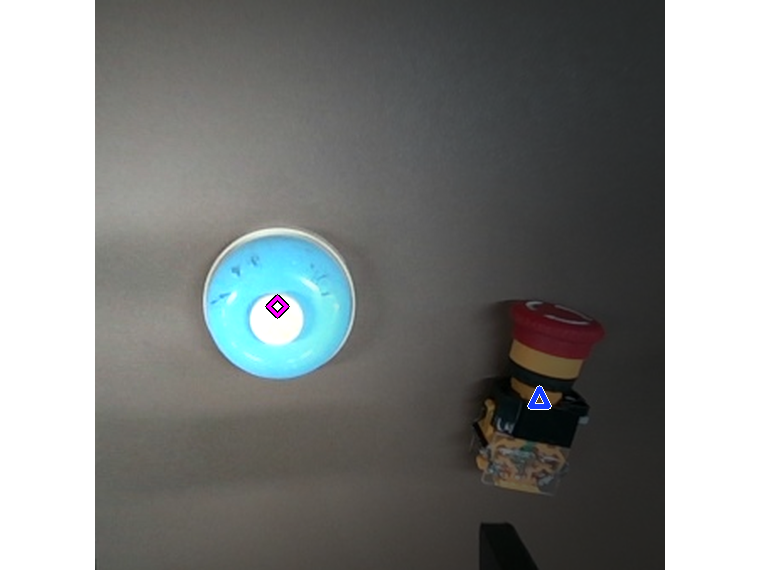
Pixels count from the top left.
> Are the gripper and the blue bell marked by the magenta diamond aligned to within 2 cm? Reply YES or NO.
NO
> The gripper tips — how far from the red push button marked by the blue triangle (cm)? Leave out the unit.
14.2
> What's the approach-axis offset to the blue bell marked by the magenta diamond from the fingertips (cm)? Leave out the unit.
8.6
